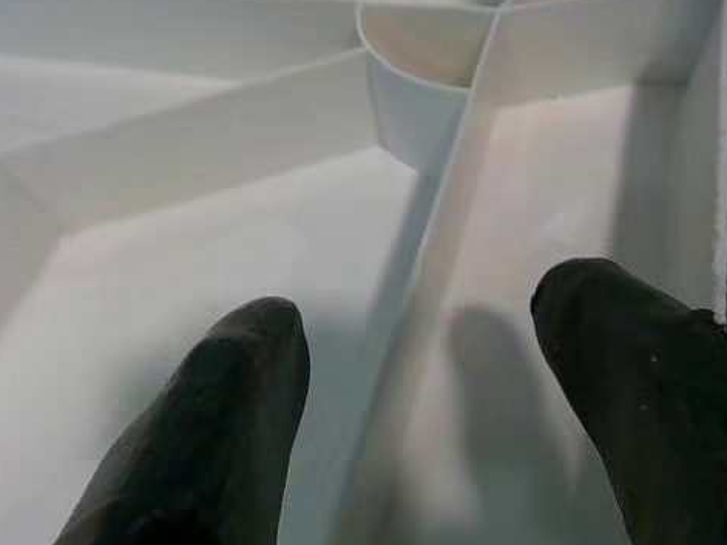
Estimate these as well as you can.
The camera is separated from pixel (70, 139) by 17 centimetres.
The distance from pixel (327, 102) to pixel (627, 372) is 12 centimetres.
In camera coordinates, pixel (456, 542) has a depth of 11 centimetres.
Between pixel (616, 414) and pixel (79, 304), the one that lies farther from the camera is pixel (79, 304).
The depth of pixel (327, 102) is 17 centimetres.
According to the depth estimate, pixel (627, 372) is 8 centimetres from the camera.
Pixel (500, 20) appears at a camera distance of 16 centimetres.
